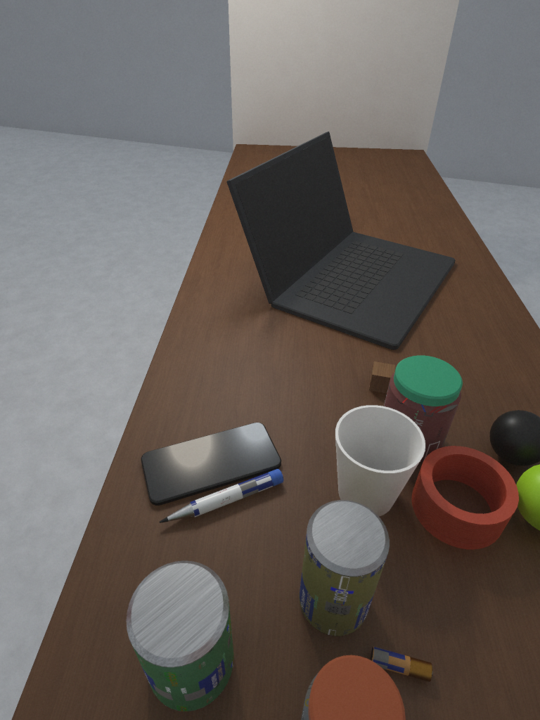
Query: How far from the phone @ (208, 463) is the battery @ (402, 664), in centimeters? Reply in plain English.
Result: Straight line: 28.4 cm.
Query: How much distance separates the camera from the battery @ (402, 664), in centimeters? Reply in plain English.
Result: I'd say 40.2 cm.
Query: Compute the depth of the block @ (381, 377) in camera coordinates. Measure in centimeters. Reply in plain English.
Result: About 66.3 cm.
Query: In three-dimensional space, how far apart are the jar @ (426, 396) and the spot at (331, 182), in centimeters? Reply in plain English.
Result: Close to 62.6 cm.
Query: At what distance from the camera does the spot at (472, 86) appear, in centimeters? Reply in plain English.
Result: Depth: 308.2 cm.
